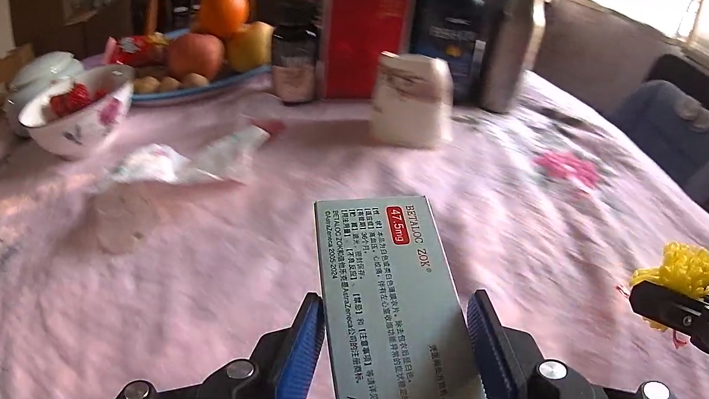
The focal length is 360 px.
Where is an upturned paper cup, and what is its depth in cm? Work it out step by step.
Pixel: (412, 107)
Endpoints: (409, 148), (415, 54)
Apparent size = √((415 − 409)² + (148 − 54)²) = 94 px
Actual size ≈ 8.9 cm
Distance from the camera = focal length × actual size ÷ apparent size = 360 × 8.9 ÷ 94 = 34.1 cm
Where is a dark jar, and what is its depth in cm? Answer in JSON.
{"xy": [294, 66], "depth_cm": 37.0}
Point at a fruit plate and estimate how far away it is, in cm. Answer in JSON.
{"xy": [220, 89], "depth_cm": 38.6}
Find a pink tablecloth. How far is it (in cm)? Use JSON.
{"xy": [191, 333], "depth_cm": 17.5}
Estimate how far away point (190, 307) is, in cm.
18.7
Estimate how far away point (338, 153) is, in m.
0.326
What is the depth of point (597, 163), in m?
0.388
